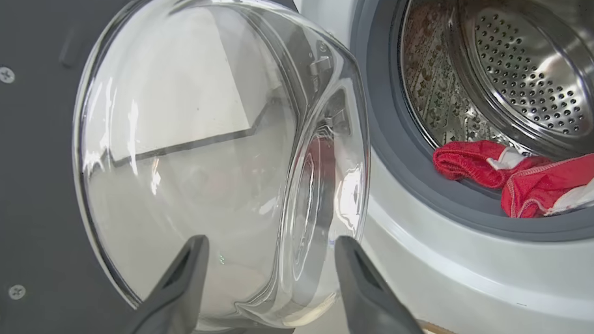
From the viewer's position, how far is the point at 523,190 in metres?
0.349

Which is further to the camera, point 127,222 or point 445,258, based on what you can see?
point 445,258

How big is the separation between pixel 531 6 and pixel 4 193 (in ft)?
2.251

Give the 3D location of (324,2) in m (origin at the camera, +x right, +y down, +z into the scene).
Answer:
(0.030, -0.194, 0.393)

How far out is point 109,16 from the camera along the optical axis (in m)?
0.171

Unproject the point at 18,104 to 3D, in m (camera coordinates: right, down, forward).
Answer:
(-0.132, -0.031, 0.137)

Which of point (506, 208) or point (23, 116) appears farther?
point (506, 208)

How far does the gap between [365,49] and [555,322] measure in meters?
0.353

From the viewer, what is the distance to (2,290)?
128mm

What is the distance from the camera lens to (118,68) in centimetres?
17.1

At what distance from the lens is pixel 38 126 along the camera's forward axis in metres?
0.144

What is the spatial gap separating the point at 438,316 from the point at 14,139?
1.785 ft

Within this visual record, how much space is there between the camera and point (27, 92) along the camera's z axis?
0.459 feet

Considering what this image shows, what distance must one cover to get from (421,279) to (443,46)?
38.8 cm

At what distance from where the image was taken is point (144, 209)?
0.587 ft

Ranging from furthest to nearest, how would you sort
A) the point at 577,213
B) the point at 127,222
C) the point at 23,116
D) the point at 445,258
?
the point at 445,258
the point at 577,213
the point at 127,222
the point at 23,116

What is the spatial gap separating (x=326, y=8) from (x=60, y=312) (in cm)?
39.4

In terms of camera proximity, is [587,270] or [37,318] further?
[587,270]

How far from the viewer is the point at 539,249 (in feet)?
1.104

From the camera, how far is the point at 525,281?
0.360m

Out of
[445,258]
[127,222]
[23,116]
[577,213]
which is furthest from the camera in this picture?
[445,258]

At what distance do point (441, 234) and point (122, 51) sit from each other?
41.2 cm

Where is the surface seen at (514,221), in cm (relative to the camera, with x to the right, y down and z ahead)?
(22.2, 5.7, 34.5)
